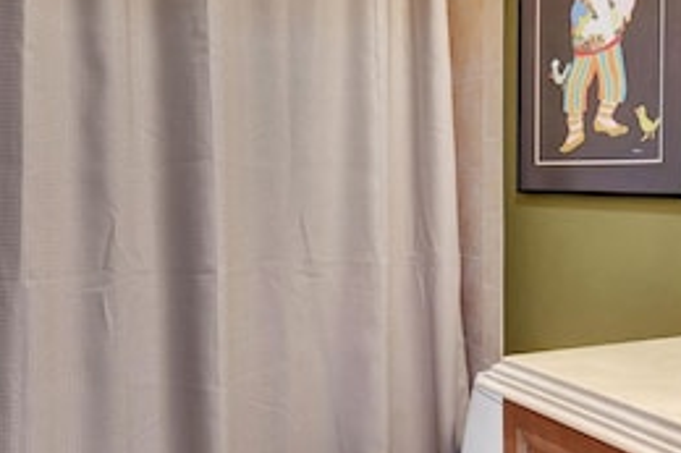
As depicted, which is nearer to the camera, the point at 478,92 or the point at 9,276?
the point at 9,276

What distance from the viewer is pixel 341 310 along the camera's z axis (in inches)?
75.8

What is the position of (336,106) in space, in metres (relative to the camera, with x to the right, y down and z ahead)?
(0.00, -0.29, 1.91)

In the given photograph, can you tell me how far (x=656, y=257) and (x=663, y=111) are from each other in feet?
0.94

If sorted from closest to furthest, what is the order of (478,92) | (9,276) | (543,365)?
(543,365), (9,276), (478,92)

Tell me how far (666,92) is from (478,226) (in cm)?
69

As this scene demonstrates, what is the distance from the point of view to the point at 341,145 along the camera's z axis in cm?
192

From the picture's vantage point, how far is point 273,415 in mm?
1866

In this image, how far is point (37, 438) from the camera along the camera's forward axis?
5.43 ft

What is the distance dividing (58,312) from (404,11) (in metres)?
1.09

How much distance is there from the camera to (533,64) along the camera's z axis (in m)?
1.81

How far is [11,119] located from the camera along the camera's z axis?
163 centimetres

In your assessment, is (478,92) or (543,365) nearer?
(543,365)

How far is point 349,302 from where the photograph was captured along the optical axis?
1927 millimetres

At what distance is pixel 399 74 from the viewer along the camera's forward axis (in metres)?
1.97

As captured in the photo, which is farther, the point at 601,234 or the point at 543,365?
the point at 601,234

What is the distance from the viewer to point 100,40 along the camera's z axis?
170cm

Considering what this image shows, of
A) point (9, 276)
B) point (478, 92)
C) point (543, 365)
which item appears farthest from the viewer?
point (478, 92)

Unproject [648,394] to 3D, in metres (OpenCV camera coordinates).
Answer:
(0.37, 0.20, 0.90)

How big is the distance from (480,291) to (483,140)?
40 centimetres

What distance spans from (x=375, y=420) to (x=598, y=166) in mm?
820

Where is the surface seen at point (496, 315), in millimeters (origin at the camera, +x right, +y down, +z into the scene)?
(406, 230, 1982)

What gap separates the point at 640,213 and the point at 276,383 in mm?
919
